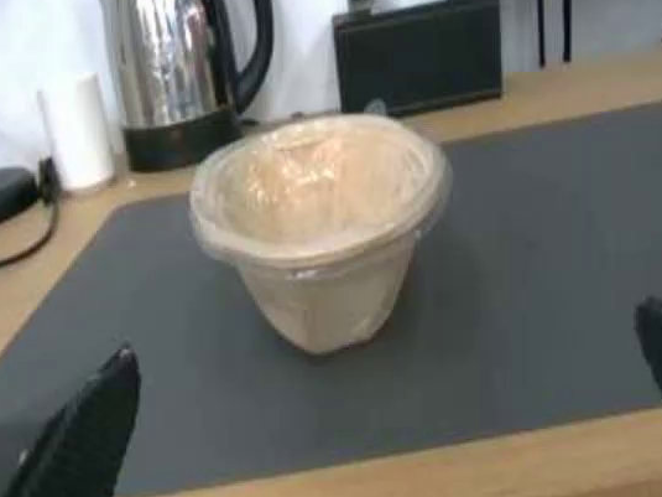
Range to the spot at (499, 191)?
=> ~48.2 cm
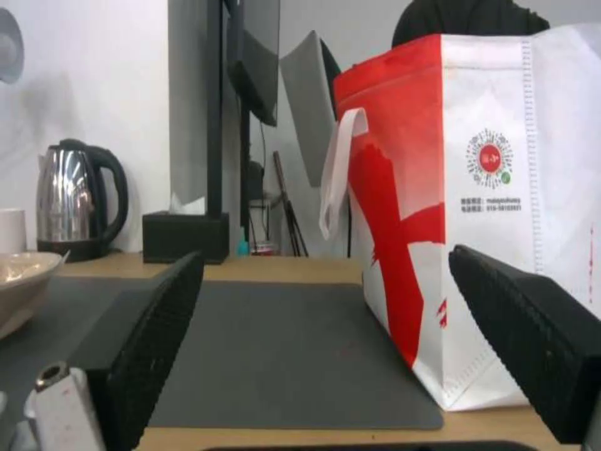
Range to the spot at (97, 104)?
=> ~86.0 cm
